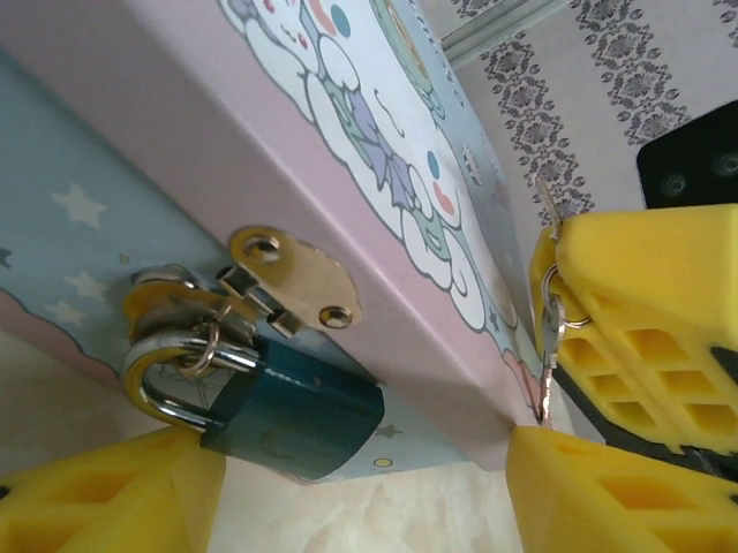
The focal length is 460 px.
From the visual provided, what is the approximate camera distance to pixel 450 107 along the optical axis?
13.2 centimetres

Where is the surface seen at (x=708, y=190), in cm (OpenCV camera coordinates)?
(12.4, -3.2, 16.0)

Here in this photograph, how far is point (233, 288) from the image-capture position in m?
0.06

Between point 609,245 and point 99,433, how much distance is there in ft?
0.38

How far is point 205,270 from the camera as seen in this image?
65mm

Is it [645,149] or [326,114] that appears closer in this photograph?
[326,114]

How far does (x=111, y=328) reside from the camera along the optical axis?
0.260ft

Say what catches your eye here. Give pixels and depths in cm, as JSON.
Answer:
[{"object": "key", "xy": [552, 334], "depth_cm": 10.8}, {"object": "padlock", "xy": [294, 403], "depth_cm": 7.4}]

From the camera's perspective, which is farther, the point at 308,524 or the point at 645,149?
the point at 645,149

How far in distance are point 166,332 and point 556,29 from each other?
739 mm

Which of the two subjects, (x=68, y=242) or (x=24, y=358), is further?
(x=24, y=358)

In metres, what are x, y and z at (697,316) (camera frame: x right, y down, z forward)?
(0.065, 0.007, 0.087)

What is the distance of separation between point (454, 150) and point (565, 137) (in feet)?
1.93

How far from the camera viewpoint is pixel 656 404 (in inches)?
4.34

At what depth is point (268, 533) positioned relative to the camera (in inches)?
4.80

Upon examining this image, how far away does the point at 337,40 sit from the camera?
7.2 cm

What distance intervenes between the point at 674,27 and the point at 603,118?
12.8cm

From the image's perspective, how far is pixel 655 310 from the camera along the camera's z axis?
3.59 inches
